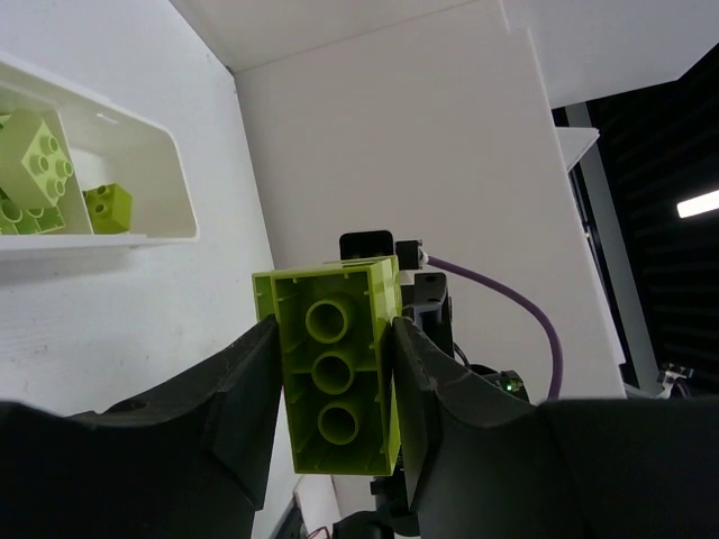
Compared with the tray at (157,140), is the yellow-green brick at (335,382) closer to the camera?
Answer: Yes.
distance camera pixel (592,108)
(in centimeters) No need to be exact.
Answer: 378 cm.
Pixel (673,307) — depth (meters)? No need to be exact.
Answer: 3.38 m.
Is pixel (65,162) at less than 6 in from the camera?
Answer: No.
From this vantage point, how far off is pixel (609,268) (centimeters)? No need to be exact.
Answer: 371 cm.
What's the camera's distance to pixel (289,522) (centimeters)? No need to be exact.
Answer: 54 cm.
